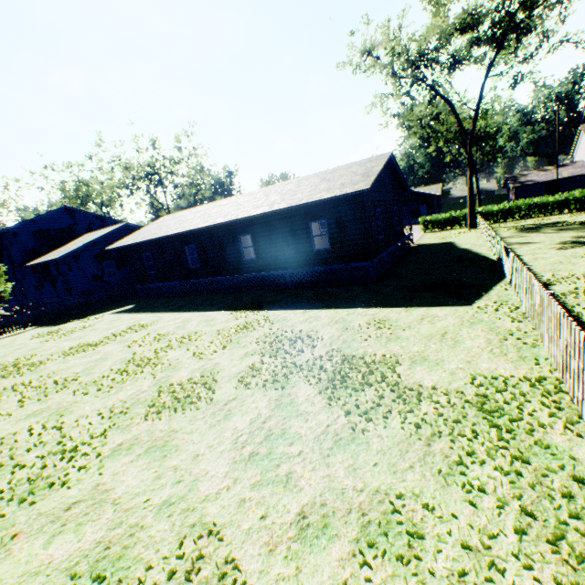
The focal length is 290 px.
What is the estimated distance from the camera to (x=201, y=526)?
3689 mm

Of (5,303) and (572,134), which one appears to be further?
(572,134)

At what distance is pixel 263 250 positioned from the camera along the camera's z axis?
58.2 feet

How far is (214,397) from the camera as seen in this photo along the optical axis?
6.72 m

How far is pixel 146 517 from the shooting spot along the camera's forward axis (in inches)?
155

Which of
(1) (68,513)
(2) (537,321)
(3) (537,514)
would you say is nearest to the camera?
(3) (537,514)

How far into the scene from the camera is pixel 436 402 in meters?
5.11

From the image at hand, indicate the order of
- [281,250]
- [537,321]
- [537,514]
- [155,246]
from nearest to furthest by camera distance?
[537,514], [537,321], [281,250], [155,246]

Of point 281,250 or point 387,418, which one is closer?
point 387,418

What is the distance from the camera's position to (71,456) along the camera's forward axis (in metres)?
5.45

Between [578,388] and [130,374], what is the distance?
10197 mm

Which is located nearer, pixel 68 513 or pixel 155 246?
pixel 68 513

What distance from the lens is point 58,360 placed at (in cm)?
1174

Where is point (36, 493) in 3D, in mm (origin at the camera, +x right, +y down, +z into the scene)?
(-4188, 3277, 4777)

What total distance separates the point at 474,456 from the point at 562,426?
1.38 m

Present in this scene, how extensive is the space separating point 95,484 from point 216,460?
197 cm

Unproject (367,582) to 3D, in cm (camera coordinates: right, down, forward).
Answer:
(72, 279, 281)

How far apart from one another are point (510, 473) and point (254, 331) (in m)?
8.32

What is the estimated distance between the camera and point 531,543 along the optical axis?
2.88 m

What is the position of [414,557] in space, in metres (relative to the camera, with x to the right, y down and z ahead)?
(1.21, 2.62, 2.90)

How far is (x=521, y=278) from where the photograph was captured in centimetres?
816

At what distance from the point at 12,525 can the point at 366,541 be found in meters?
5.02

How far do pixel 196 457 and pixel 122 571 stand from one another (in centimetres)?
166
